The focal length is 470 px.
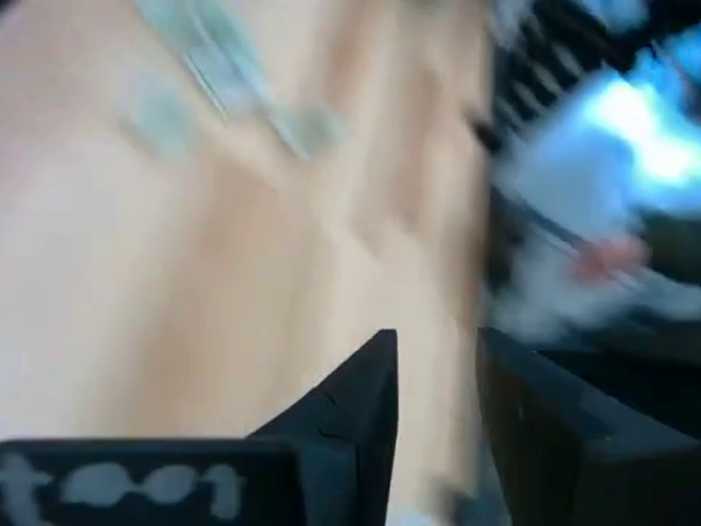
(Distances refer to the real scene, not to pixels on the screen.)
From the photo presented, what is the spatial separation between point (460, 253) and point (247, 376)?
0.692 feet

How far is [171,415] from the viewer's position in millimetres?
268

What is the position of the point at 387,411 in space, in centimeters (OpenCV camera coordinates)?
(0.7, 2.6, 8.1)

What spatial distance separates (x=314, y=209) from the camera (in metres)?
0.362

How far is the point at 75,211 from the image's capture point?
29.1 centimetres

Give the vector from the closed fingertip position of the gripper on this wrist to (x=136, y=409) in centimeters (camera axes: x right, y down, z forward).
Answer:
(-13.5, 5.8, 15.5)

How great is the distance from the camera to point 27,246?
273 millimetres

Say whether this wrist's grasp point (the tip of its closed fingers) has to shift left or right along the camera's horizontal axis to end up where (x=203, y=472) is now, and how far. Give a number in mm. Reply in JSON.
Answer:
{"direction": "left", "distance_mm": 32}

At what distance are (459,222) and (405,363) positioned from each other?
0.148 meters

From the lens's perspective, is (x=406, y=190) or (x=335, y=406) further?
(x=406, y=190)

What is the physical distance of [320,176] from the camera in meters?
0.377

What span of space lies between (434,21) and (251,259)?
0.380 meters

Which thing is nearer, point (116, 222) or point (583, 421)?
point (583, 421)

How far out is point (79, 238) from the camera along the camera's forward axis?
28.6cm

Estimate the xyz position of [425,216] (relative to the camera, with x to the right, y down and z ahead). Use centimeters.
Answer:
(6.6, -4.0, 40.7)

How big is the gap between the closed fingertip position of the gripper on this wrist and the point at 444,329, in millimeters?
267

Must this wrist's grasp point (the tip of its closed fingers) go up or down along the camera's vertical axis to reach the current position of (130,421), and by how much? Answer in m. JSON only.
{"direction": "down", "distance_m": 0.063}

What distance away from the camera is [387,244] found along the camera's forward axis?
0.378 meters

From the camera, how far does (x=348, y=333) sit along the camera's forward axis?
33.2cm

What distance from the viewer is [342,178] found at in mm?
385

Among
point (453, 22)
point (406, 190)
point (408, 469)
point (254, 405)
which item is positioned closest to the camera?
point (254, 405)

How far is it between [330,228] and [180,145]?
0.385 ft

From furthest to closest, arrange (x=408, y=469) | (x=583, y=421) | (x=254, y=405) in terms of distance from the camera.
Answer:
(x=408, y=469), (x=254, y=405), (x=583, y=421)

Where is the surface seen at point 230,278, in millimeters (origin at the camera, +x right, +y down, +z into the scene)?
(-76, 10, 313)

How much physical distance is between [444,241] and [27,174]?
29.1 centimetres

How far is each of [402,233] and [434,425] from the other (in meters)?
0.153

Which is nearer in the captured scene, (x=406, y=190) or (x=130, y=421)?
(x=130, y=421)
